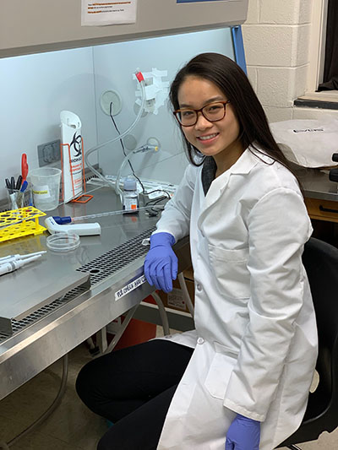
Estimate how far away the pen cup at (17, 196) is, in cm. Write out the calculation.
Opposite edges: (7, 200), (31, 193)
Real span ≈ 7.4 cm
Span in pixels = √((31 - 7)² + (200 - 193)²) = 25 px
Focal length ≈ 570 px
Depth = focal length × real span / span in pixels = 570 × 7.4 / 25 = 168.7 cm
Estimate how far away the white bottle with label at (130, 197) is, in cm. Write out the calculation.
Opposite edges: (128, 177), (131, 213)
Real span ≈ 11.2 cm
Span in pixels = √((131 - 128)² + (213 - 177)²) = 36 px
Depth = focal length × real span / span in pixels = 570 × 11.2 / 36 = 177.3 cm
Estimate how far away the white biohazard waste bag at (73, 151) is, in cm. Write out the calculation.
Opposite edges: (71, 111), (74, 199)
Real span ≈ 28.5 cm
Span in pixels = √((74 - 71)² + (199 - 111)²) = 88 px
Depth = focal length × real span / span in pixels = 570 × 28.5 / 88 = 184.6 cm
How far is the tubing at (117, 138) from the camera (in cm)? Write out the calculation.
Opposite edges: (139, 70), (105, 183)
Real span ≈ 41.1 cm
Span in pixels = √((139 - 105)² + (183 - 70)²) = 118 px
Depth = focal length × real span / span in pixels = 570 × 41.1 / 118 = 198.5 cm
